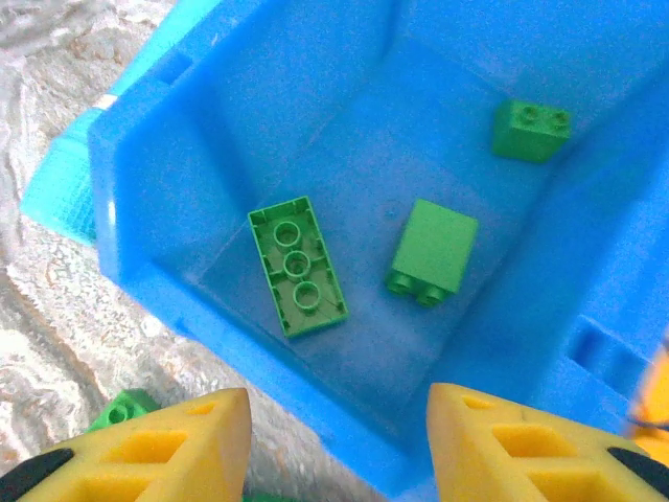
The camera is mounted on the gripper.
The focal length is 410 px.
In this picture, the green brick at [530, 131] is positioned, with respect to the blue tray at [353, 105], to the right.
the on-screen vertical direction for getting the green brick at [530, 131] to the green lego at [300, 276] is down
from the camera's view, the green brick at [530, 131] is, relative to the green lego at [300, 276], on the right.
The vertical direction in the picture that takes the green lego at [300, 276] to the blue tray at [353, 105] is up.
